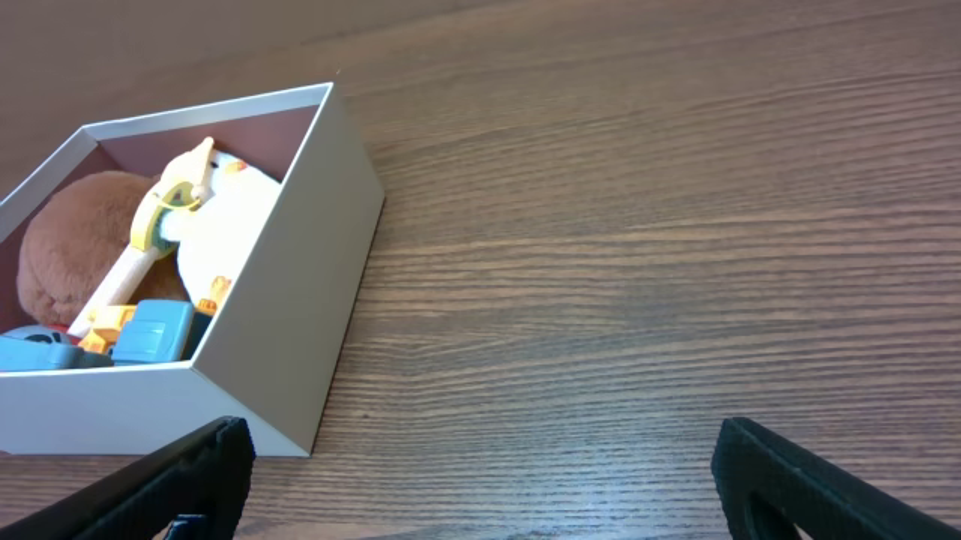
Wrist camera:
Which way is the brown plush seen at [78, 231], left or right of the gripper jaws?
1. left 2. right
1
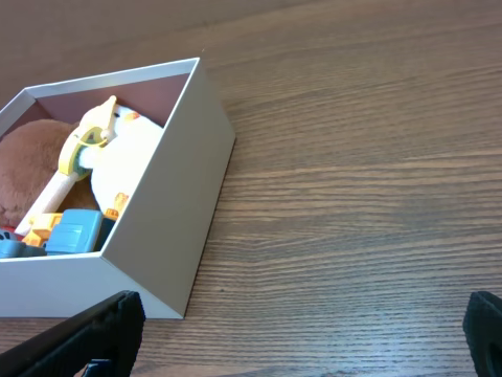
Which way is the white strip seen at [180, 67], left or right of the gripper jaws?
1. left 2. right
1
